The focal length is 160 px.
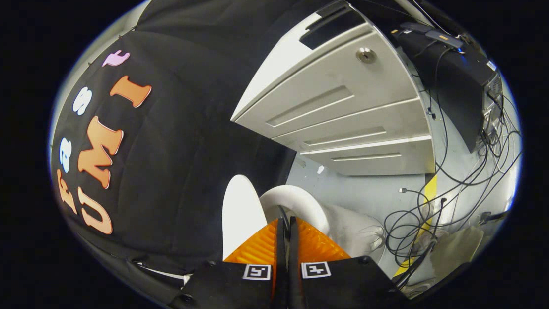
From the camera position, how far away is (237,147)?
4.108ft

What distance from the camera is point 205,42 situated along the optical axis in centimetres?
88.9

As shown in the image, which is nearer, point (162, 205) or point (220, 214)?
point (162, 205)

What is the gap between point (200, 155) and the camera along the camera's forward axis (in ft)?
3.455

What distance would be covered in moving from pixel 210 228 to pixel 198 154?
0.690 meters

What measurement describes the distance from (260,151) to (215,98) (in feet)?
2.110

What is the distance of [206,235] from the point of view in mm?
1061

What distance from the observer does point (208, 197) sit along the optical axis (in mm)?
1093

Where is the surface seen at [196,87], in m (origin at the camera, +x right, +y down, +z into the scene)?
(-0.579, -0.553, 0.973)

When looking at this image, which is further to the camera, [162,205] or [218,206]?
[218,206]

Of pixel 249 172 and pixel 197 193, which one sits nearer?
pixel 197 193

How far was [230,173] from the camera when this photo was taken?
1.219m

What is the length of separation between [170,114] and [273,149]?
97.4cm

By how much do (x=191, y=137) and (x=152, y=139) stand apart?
0.970 ft

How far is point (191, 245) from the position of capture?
953 millimetres

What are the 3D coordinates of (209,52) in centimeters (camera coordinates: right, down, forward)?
(-54.4, -93.2, 94.5)

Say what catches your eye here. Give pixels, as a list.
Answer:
- white toilet lid [241, 213]
- pale floor [360, 191]
- black box [454, 79]
- white seat ring [295, 199]
- grey drawer cabinet [345, 114]
- yellow tape strip [429, 191]

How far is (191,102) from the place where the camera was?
969 millimetres
